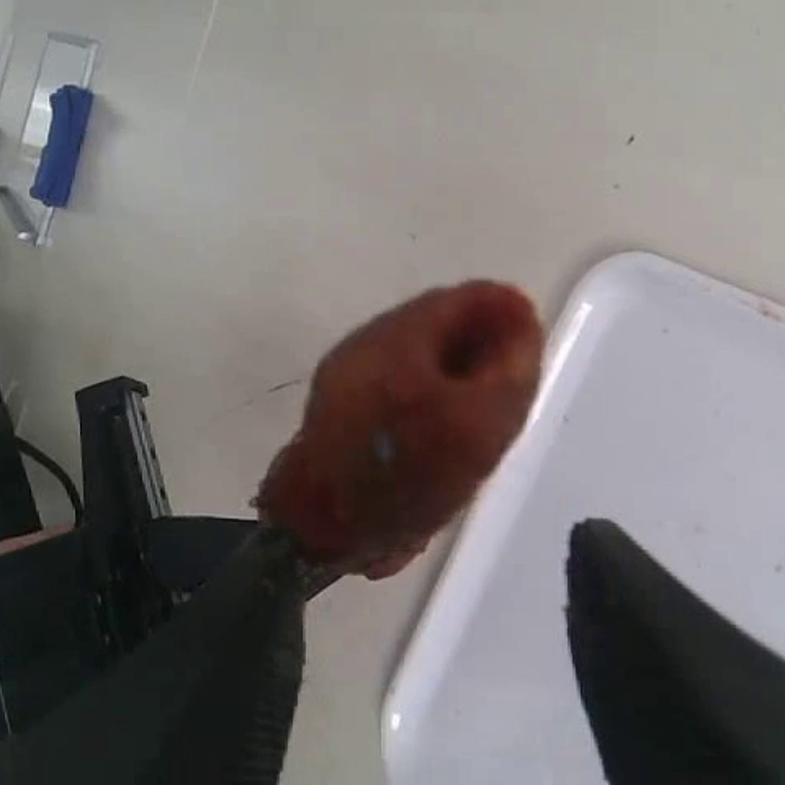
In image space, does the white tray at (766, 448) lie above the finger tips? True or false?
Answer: True.
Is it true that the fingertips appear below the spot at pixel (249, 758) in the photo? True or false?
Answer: False.
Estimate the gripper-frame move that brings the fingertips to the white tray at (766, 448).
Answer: Right 11.2 centimetres, down 4.5 centimetres and forward 13.5 centimetres.
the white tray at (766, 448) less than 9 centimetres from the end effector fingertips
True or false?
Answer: False.
